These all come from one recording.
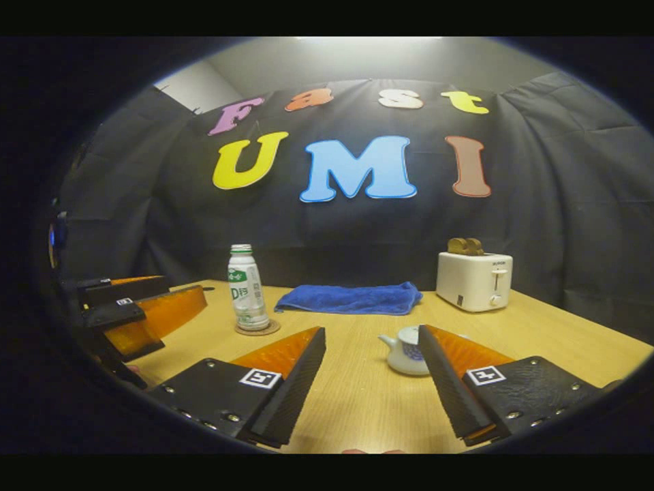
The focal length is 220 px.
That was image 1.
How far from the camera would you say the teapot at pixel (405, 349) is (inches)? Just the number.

8.7

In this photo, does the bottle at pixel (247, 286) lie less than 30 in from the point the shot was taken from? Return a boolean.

True

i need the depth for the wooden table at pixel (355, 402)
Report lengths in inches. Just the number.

7.0

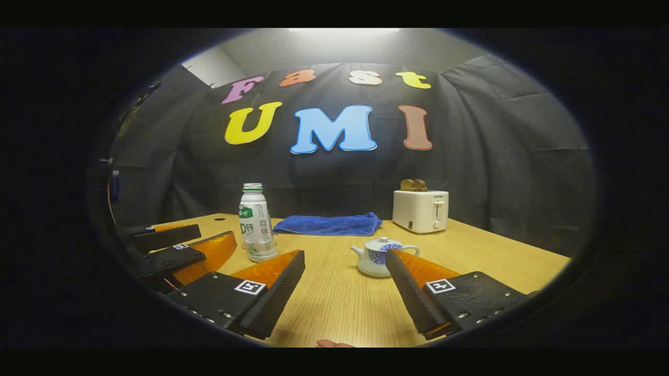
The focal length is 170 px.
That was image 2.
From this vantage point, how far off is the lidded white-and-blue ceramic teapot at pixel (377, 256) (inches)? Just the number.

9.7

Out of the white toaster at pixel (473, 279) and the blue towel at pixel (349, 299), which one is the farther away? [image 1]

blue towel

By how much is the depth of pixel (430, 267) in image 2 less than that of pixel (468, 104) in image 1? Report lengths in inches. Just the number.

18.0

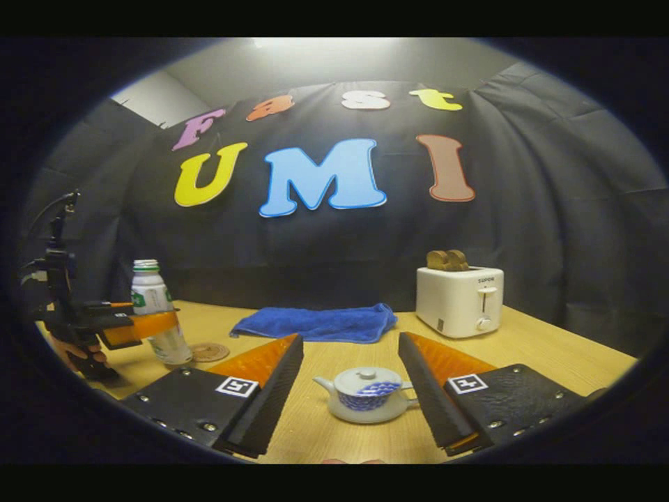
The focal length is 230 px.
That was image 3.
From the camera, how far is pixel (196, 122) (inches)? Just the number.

29.1

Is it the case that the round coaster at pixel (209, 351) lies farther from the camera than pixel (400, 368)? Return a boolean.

True

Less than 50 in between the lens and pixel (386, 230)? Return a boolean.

True

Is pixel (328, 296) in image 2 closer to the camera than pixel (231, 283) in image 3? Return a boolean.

True

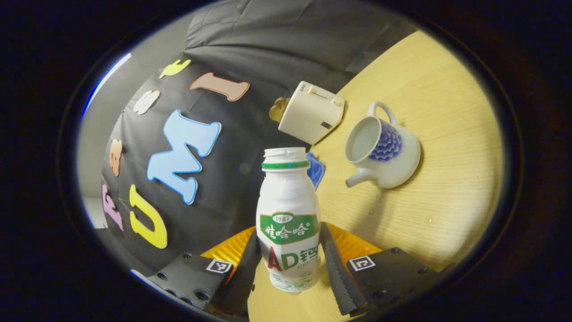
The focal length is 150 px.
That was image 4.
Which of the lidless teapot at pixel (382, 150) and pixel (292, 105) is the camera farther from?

pixel (292, 105)

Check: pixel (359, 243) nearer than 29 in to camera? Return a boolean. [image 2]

True

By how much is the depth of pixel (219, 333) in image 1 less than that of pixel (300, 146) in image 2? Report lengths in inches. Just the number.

13.4

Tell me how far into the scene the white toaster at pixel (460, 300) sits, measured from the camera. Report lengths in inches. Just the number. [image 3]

13.4

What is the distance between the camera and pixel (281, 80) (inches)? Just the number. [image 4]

23.3

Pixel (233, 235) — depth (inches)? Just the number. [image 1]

31.0

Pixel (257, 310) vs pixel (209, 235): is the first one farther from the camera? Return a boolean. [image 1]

False

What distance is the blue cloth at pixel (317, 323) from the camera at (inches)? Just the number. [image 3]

18.0

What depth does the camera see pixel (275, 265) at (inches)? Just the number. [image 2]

4.4

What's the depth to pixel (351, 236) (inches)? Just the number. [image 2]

19.3

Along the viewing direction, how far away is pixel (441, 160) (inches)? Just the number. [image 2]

25.4

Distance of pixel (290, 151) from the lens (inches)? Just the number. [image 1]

28.6

